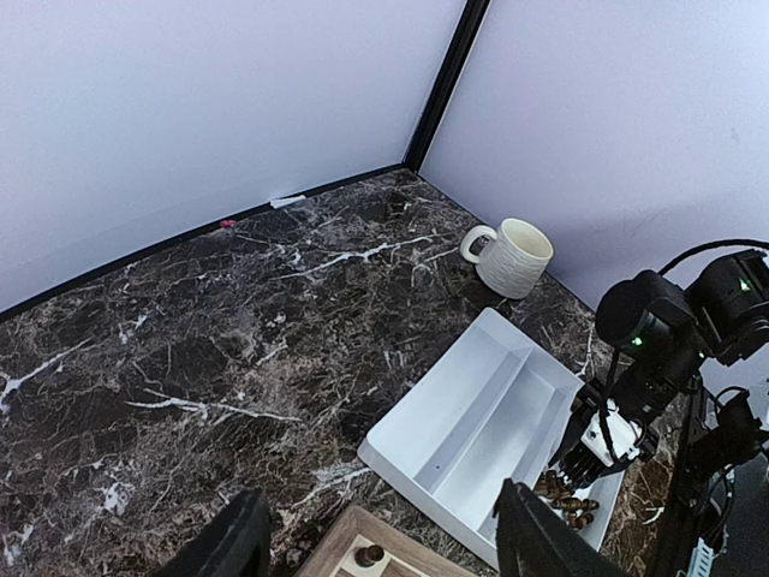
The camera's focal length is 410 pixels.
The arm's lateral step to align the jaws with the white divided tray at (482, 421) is 11.5 centimeters to the right.
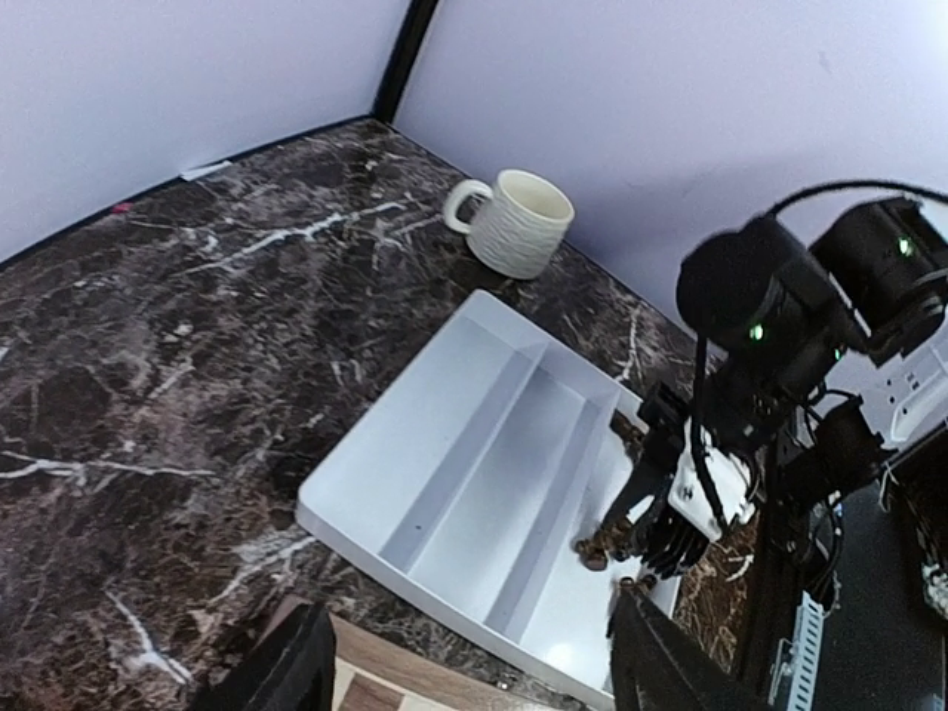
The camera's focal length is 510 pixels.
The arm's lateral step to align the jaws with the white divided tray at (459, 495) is 0.5 centimeters to the left.
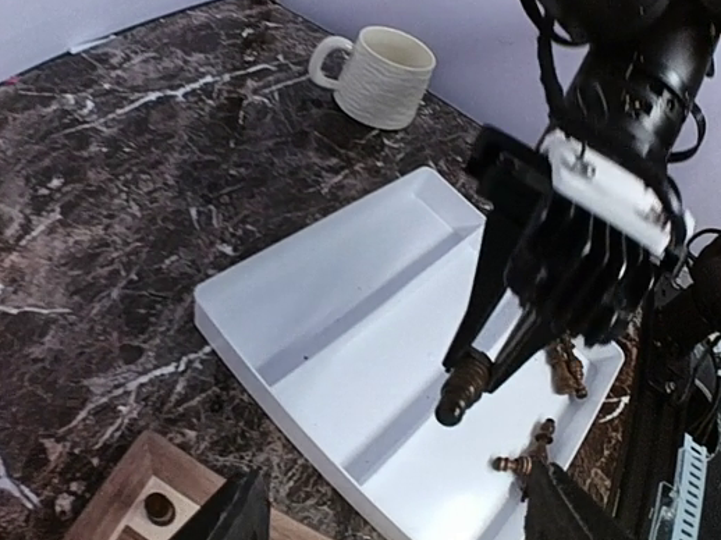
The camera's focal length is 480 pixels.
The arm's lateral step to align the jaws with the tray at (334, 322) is 4.2 centimeters to the left.
